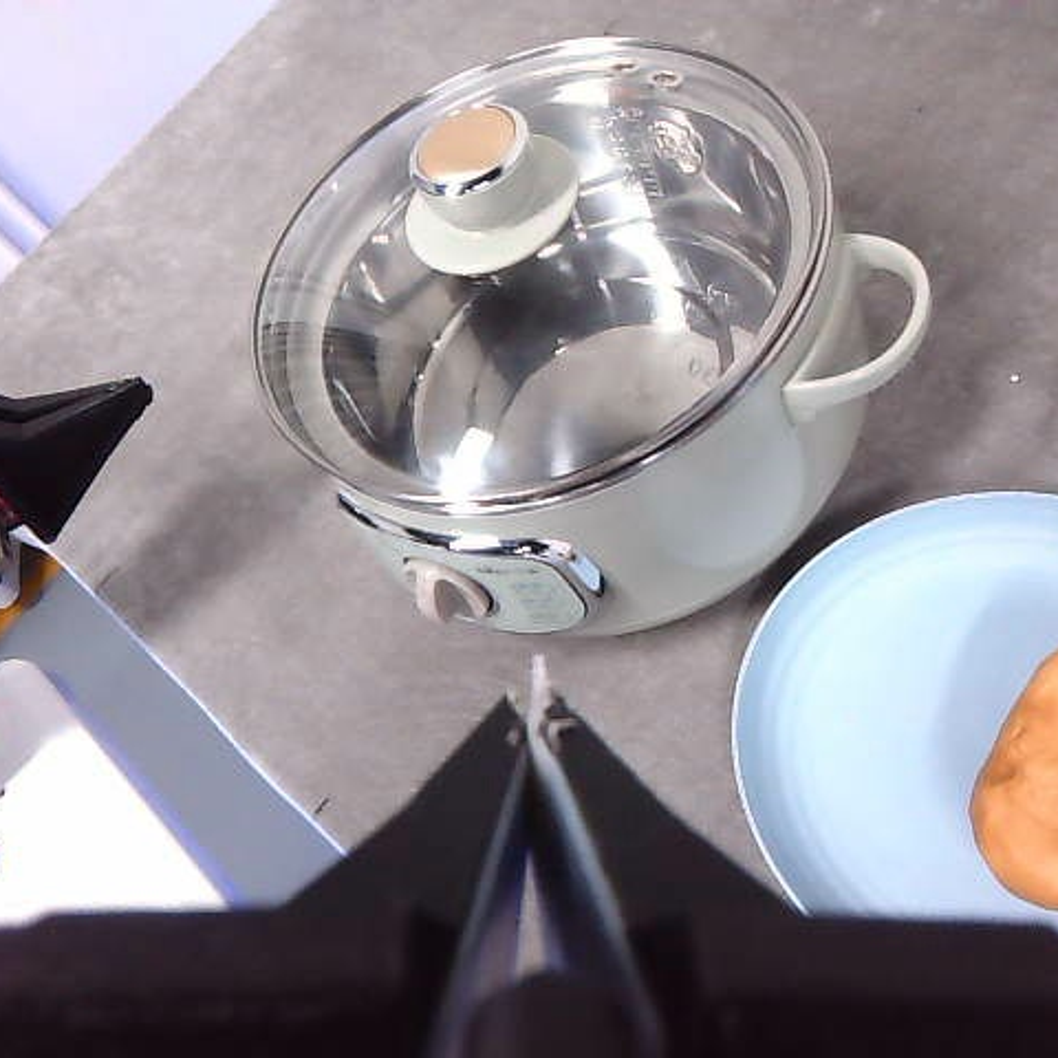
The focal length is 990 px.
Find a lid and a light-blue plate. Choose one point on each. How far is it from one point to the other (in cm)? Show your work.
Lid: pixel (463, 314), depth ≈ 50.7 cm
Light-blue plate: pixel (891, 660), depth ≈ 40.5 cm
Gap in the image plane ≈ 24.4 cm
Depth gap = 50.7 - 40.5 = 10.2 cm
Straight-line distance = sqrt(gap in the image plane^2 + depth gap^2) = sqrt(24.4^2 + 10.2^2) = 26.4 cm
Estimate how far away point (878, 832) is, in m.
0.378
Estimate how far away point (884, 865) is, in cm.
37.1
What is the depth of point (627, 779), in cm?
10.4
